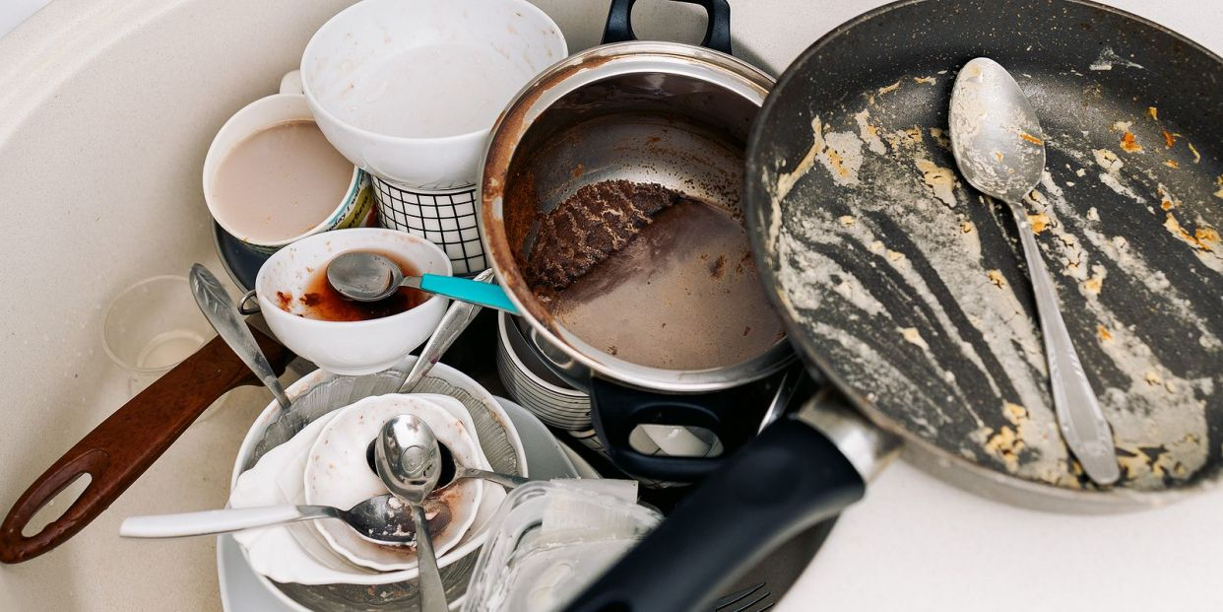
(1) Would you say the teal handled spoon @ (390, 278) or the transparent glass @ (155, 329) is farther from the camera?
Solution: the transparent glass
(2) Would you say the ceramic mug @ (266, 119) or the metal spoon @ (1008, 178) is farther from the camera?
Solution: the ceramic mug
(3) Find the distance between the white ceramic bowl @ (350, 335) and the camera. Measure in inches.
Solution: 22.0in
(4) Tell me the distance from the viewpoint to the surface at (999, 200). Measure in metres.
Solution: 0.527m
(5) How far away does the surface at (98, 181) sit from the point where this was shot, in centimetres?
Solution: 64.3cm
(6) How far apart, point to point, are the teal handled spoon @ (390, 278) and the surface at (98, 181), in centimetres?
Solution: 19.8cm
